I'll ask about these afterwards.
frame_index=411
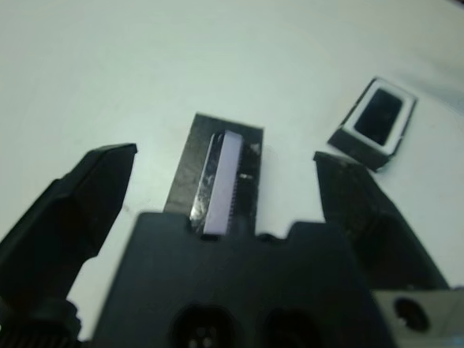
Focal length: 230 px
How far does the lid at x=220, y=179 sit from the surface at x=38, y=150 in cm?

14 cm

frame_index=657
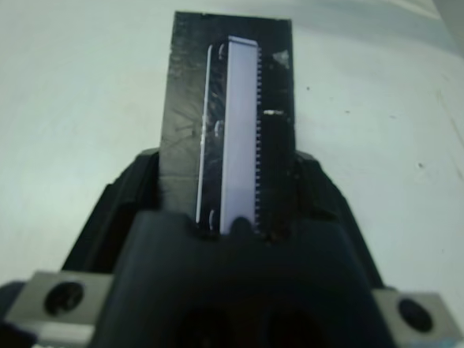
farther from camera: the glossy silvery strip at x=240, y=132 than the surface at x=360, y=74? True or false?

false

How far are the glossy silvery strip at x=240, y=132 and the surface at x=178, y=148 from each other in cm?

3 cm

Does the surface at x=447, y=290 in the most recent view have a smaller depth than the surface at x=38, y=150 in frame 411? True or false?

true

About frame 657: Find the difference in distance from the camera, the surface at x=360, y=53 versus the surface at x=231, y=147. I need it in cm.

10 cm

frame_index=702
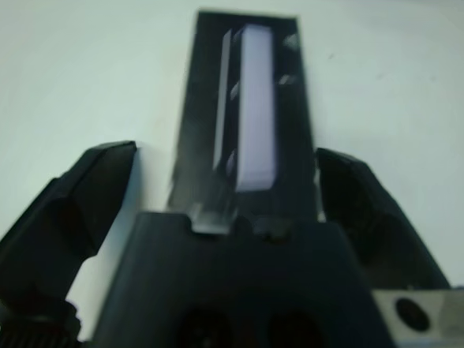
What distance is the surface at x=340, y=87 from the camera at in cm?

14 cm

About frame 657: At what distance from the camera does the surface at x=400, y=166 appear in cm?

16 cm

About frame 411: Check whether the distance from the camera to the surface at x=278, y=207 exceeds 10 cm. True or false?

true

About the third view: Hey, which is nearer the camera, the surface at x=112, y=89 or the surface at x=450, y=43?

the surface at x=112, y=89

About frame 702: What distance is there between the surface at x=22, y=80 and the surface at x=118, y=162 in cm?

9 cm

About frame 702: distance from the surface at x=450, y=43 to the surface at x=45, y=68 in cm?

27 cm

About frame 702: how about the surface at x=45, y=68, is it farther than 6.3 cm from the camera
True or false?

true

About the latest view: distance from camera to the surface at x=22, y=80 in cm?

12 cm

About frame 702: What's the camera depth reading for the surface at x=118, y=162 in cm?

9 cm

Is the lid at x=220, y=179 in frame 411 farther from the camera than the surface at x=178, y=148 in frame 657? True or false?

true

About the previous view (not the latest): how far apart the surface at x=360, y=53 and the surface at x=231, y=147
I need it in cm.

17 cm

